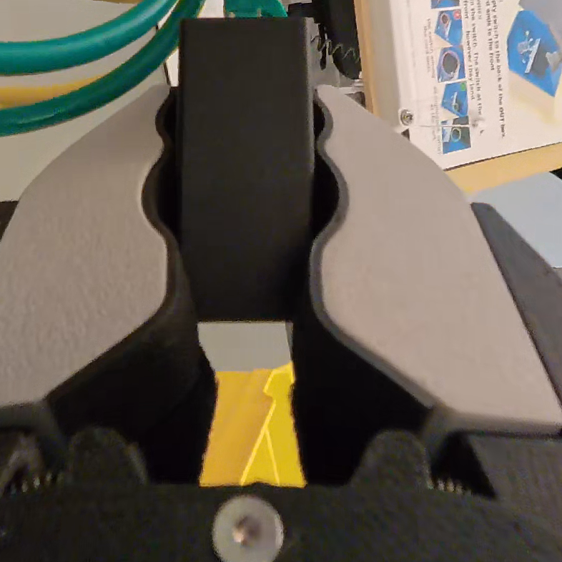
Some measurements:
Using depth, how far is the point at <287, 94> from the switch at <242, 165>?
15 mm.
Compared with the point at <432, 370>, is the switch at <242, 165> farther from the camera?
Yes.
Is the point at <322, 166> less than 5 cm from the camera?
No.
